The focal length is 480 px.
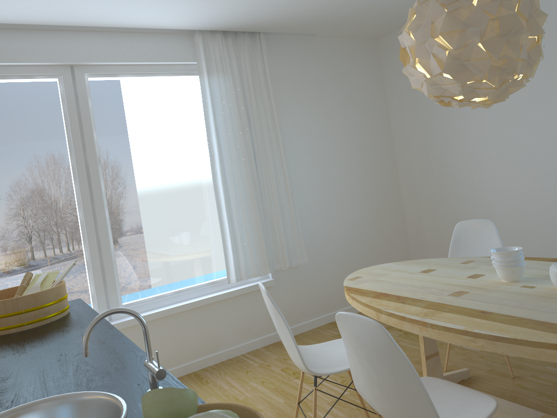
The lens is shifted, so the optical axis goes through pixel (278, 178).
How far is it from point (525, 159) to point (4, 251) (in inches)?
156

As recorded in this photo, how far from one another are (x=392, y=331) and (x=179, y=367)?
175cm

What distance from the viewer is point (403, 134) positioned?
4.98m

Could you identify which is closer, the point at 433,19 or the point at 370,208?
the point at 433,19

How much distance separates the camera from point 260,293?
13.6 feet

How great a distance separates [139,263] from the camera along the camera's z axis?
374 centimetres

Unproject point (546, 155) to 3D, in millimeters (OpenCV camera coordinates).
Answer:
(2086, -176, 3748)

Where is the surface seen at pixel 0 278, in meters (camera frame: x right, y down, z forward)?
(-1.88, 0.68, 3.25)

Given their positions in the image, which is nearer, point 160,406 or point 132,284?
point 160,406

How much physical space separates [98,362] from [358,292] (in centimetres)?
154

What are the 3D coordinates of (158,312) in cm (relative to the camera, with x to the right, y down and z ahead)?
(-91, 101, 364)

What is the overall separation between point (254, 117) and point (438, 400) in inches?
111

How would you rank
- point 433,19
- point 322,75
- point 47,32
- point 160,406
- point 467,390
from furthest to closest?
point 322,75, point 47,32, point 433,19, point 467,390, point 160,406

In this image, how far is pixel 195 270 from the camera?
3.96 metres

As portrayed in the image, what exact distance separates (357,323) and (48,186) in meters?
2.66

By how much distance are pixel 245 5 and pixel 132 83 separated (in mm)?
1086

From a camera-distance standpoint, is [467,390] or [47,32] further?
[47,32]

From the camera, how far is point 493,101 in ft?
7.23

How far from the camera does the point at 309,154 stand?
454cm

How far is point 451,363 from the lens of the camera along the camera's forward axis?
3226 mm

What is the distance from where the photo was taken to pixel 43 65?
11.4ft

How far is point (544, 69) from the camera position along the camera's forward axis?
145 inches

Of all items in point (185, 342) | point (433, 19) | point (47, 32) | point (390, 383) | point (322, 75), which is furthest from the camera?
point (322, 75)
